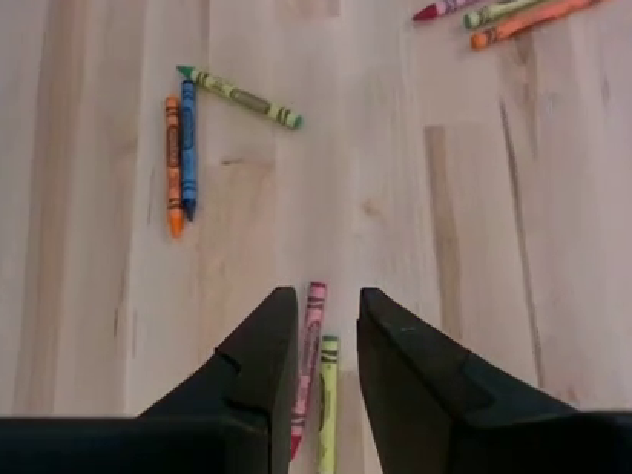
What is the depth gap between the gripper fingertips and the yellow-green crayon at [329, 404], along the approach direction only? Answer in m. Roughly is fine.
0.11 metres
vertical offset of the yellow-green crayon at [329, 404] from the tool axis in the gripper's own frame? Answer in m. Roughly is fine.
down by 0.12 metres
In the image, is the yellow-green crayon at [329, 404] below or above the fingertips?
below
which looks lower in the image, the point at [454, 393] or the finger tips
the point at [454, 393]
